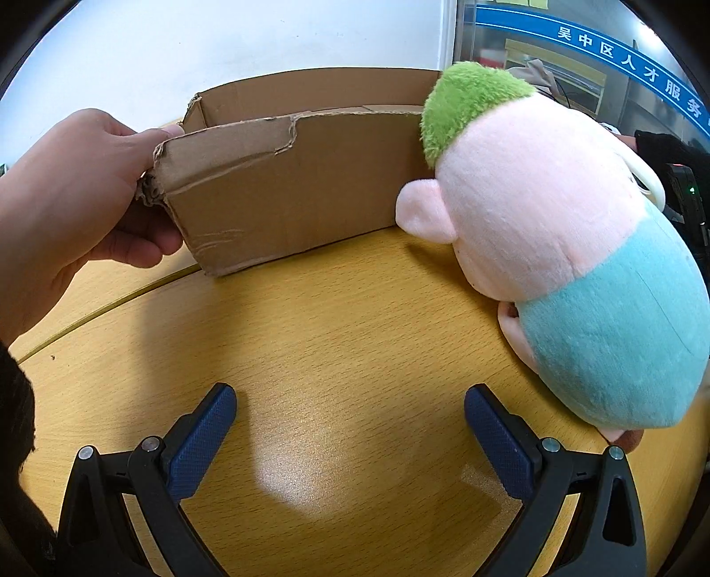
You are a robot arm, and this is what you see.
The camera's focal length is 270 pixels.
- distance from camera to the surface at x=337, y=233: 15 cm
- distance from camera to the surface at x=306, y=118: 8 cm
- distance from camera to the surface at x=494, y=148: 7 cm
